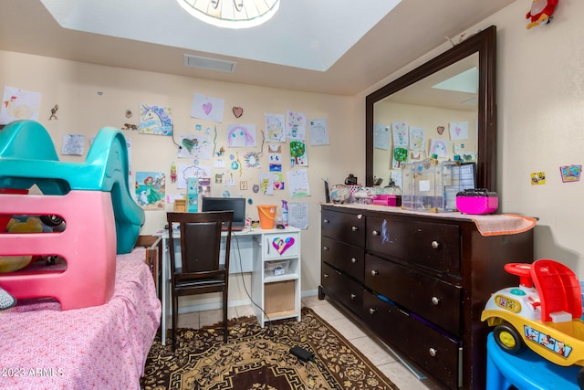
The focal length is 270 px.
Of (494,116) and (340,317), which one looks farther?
(340,317)

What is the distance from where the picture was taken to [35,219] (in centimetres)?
123

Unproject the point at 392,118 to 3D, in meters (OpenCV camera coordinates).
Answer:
(0.90, -0.69, 2.42)

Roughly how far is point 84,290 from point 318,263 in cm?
233

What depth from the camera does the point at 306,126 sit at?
2.86 m

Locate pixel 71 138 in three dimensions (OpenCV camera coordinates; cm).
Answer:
(-180, -46, 222)

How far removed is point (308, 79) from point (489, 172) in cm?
169

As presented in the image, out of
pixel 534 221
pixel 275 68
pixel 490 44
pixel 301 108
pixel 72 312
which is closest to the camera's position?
pixel 72 312

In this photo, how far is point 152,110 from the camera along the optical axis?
241cm

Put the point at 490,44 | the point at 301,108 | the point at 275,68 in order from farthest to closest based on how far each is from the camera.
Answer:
1. the point at 301,108
2. the point at 275,68
3. the point at 490,44

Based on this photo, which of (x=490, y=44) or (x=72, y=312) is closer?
(x=72, y=312)

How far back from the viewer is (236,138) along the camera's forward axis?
2.64m

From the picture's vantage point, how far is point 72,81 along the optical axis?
223cm

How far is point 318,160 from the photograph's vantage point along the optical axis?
9.56ft

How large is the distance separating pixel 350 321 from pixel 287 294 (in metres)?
0.58

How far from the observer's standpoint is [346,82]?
2.65m

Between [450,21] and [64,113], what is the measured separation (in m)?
2.92

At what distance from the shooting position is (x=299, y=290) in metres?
2.33

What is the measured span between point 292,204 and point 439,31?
1.84 meters

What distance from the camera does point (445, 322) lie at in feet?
4.53

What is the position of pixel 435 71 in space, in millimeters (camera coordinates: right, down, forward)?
(1041, -892, 1964)

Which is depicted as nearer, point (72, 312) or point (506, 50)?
point (72, 312)

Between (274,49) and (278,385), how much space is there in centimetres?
236
